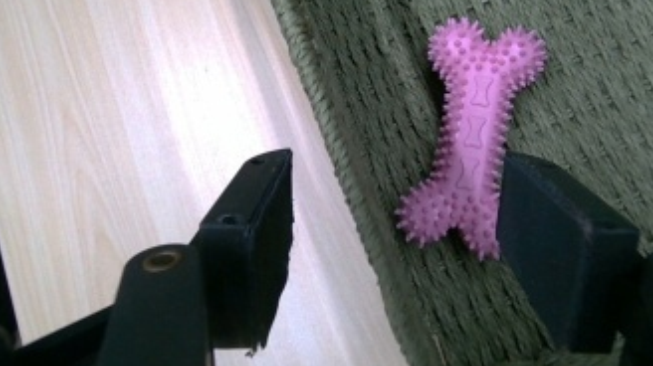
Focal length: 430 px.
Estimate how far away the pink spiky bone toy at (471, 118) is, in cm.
21.2
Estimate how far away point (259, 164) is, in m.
0.096
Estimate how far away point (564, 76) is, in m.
0.235
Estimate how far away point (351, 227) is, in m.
0.244
